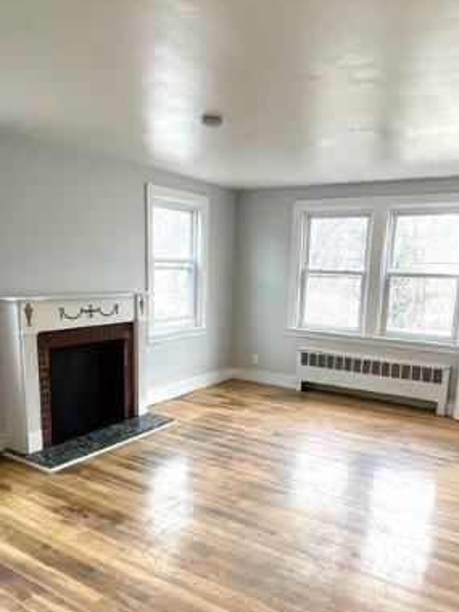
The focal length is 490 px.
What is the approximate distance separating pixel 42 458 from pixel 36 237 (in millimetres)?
1687

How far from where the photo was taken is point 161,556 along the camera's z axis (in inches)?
93.2

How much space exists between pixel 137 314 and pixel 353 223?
2602 mm

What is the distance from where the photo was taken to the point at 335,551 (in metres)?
2.46

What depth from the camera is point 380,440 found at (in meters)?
4.13

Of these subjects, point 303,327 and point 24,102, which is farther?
point 303,327

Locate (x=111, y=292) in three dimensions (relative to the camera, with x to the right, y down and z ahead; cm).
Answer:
(-102, -9, 428)

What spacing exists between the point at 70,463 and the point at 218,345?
282 cm

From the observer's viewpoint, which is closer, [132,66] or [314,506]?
[132,66]

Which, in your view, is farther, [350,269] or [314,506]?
[350,269]

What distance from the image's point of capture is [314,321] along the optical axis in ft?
18.8

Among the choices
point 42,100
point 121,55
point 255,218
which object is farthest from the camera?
point 255,218

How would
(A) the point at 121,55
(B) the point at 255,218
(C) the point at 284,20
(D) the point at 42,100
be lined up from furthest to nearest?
(B) the point at 255,218
(D) the point at 42,100
(A) the point at 121,55
(C) the point at 284,20

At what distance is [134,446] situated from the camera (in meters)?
3.85

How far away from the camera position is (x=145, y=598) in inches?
80.9

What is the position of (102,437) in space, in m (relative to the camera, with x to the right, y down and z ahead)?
(-1.06, 1.12, 3.98)

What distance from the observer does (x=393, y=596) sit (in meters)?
2.11

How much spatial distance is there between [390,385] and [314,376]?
2.79 feet

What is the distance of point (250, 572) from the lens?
2.25 metres

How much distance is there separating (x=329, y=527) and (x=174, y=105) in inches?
101

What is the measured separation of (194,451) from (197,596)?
1696mm

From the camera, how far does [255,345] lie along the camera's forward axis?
6097mm

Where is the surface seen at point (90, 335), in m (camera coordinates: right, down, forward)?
(-1.14, 0.27, 4.03)
